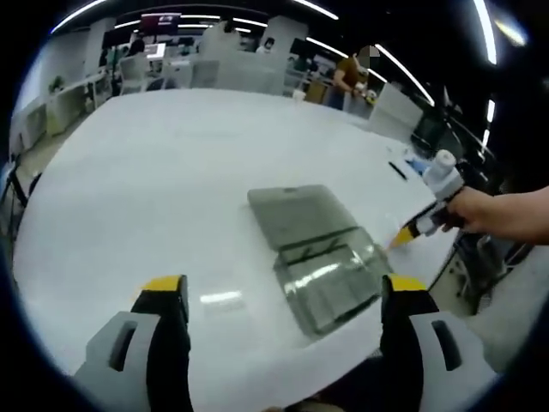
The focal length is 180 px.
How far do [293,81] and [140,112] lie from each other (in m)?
2.59

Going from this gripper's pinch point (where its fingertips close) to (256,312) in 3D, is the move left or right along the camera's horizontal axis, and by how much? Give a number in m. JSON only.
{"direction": "left", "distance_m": 0.029}

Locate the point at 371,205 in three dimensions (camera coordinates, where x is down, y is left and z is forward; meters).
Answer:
(0.016, -0.228, 0.428)

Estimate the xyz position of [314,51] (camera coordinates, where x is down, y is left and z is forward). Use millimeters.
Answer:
(-3494, -747, 3198)

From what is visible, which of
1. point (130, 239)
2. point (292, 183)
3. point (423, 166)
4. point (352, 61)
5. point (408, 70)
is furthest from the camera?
point (408, 70)

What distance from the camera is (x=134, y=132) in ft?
1.23

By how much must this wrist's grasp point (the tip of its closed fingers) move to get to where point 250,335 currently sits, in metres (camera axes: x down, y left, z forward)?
(0.109, 0.035, 0.044)

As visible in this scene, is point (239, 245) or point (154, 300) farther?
point (239, 245)

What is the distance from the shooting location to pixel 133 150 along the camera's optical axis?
32.3 centimetres

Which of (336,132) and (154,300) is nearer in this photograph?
(154,300)

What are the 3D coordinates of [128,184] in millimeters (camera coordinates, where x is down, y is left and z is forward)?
(-28, 298, 256)

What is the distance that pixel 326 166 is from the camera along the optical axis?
49.9 cm

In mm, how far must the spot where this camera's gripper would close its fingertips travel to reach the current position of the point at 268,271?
125

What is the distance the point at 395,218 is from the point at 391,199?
0.09m

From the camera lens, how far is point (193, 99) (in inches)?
25.75

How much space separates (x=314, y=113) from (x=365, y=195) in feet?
2.13

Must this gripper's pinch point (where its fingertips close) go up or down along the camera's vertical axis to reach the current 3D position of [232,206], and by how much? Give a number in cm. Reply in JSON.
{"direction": "up", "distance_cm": 3.9}

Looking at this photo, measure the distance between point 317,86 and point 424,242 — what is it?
4255 millimetres

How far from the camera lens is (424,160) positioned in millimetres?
1206

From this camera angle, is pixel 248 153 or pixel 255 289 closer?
pixel 255 289

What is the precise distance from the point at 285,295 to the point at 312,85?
4.43 m

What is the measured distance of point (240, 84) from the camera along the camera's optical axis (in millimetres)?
952

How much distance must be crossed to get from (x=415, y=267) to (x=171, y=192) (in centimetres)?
53.0

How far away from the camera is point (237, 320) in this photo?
7.00 inches

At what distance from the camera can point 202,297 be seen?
0.18 m

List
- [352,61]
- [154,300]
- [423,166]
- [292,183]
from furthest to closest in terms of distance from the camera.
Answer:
[352,61]
[423,166]
[292,183]
[154,300]

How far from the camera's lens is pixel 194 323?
15.7 centimetres
